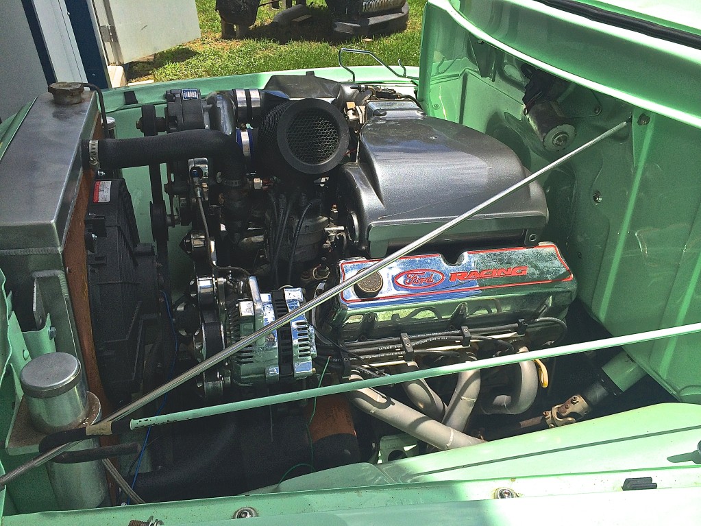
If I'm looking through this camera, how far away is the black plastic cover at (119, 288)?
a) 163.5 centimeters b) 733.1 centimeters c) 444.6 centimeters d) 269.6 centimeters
a

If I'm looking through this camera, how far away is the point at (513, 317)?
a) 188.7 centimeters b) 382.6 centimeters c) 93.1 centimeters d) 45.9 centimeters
a

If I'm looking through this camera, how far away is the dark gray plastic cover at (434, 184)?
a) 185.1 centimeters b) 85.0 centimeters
a

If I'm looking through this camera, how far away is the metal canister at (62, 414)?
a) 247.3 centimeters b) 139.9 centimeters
b

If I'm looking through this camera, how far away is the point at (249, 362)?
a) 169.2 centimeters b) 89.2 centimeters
a

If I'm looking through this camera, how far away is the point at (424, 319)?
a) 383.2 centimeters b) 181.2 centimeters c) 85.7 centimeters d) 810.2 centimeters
b

